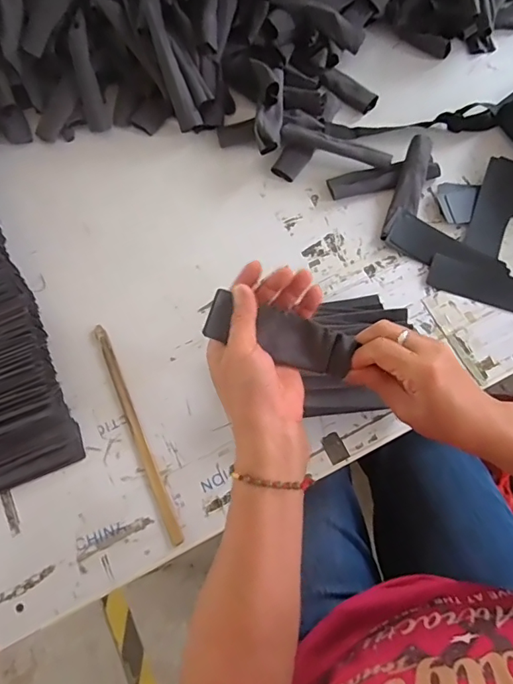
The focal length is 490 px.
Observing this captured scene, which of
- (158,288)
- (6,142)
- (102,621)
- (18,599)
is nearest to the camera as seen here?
(18,599)

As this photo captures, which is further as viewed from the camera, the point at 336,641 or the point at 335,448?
the point at 335,448

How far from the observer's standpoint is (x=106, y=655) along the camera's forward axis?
118.4 cm

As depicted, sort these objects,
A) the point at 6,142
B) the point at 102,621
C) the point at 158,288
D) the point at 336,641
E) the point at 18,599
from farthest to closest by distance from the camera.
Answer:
the point at 102,621 → the point at 6,142 → the point at 158,288 → the point at 18,599 → the point at 336,641

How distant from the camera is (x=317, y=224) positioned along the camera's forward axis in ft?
2.125

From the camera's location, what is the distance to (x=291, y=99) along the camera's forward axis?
0.677 m

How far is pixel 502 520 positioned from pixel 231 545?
36.2cm

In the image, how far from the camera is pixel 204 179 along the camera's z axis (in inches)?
26.37

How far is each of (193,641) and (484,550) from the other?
0.346 metres

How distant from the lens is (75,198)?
0.684 m

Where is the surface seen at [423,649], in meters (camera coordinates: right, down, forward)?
(0.112, 0.205, 0.324)

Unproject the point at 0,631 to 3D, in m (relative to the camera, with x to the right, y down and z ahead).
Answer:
(-0.257, 0.290, 0.505)

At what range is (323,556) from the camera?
55.3 cm

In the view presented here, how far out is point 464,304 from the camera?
0.595 meters

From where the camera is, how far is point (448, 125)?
676 millimetres

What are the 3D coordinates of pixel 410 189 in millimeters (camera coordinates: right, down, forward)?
(204, -202, 631)

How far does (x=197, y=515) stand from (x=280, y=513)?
0.187 metres

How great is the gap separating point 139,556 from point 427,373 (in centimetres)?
36.0

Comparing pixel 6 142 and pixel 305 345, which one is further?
pixel 6 142

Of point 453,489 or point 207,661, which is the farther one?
point 453,489

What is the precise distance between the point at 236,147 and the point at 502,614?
2.030ft

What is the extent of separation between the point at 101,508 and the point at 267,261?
13.88 inches

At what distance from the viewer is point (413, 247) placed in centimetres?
62.0
